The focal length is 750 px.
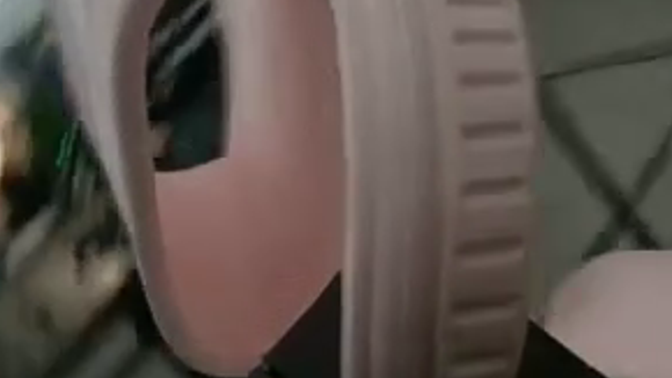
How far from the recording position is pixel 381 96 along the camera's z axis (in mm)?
73

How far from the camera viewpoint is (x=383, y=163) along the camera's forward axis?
0.239 feet

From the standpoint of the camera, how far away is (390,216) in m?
0.07

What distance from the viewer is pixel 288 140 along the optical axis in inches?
6.45

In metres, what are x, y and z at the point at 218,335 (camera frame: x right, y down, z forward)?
(-0.023, 0.028, 0.145)

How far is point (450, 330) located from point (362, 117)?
2.2 centimetres

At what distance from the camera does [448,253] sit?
0.236 ft

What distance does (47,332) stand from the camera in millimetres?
2796

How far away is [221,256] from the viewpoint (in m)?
0.16

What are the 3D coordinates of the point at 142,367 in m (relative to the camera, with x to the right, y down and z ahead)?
(-0.744, 0.685, 2.890)

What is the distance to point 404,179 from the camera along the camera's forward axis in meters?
0.07

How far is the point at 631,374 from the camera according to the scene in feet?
1.12

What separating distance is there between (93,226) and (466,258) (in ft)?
9.52

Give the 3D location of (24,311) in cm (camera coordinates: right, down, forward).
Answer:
(-115.3, 45.4, 276.8)
